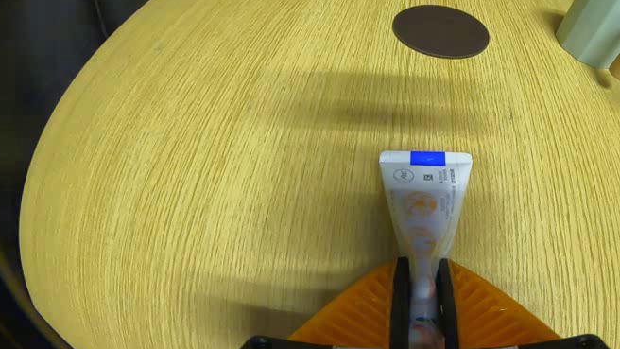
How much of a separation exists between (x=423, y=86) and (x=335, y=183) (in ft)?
0.377

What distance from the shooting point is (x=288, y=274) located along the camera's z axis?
0.566 feet

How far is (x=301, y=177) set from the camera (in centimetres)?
20.0

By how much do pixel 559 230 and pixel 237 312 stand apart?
21.5cm

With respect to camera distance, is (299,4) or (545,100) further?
(299,4)

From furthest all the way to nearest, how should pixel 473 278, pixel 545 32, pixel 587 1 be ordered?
pixel 545 32 → pixel 587 1 → pixel 473 278

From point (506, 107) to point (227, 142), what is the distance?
22.1 centimetres

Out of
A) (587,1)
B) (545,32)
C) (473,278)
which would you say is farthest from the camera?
(545,32)

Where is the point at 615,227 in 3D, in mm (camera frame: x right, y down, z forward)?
(209, 54, 130)

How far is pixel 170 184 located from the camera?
0.714 feet

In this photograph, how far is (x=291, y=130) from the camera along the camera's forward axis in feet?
0.721

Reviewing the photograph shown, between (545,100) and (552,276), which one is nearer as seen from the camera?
(552,276)

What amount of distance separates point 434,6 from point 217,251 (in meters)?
0.348

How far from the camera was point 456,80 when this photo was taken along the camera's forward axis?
0.216m

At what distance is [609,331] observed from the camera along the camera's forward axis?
3.92 inches

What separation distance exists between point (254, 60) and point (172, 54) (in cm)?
12.4

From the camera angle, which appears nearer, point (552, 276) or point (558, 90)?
point (552, 276)

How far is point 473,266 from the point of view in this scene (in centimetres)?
15.0

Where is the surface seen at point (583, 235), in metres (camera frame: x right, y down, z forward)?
(0.175, 0.055, 0.137)

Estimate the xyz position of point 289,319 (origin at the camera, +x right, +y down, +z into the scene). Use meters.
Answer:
(-0.020, 0.095, 0.161)

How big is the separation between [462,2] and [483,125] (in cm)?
22.0

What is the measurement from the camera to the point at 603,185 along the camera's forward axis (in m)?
0.146

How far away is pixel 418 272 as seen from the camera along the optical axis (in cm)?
12.7
